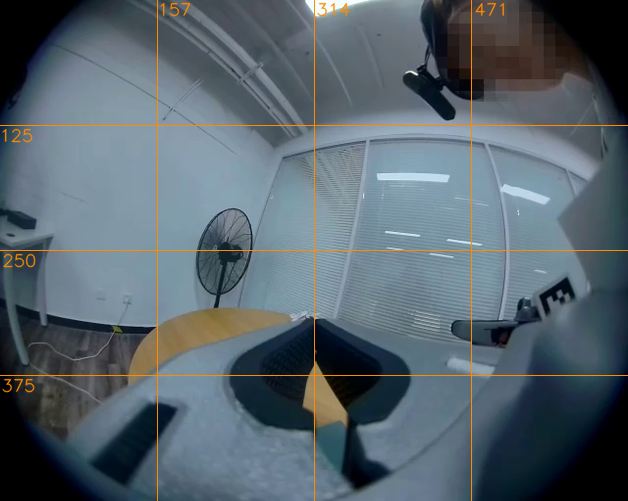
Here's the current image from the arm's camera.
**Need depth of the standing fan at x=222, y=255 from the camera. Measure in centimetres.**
~118.0 cm

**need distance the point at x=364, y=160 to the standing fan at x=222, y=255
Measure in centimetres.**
~151.2 cm

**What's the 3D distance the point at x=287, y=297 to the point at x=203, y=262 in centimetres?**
~79.1 cm

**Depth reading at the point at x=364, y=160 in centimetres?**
~118.0 cm

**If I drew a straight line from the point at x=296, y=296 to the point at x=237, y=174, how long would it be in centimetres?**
~152.0 cm

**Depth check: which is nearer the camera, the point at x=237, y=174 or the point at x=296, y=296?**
the point at x=296, y=296

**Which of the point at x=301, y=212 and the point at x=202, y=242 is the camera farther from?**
the point at x=301, y=212

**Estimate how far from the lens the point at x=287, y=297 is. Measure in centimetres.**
~122.9 cm

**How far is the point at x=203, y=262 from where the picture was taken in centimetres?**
~109.0 cm

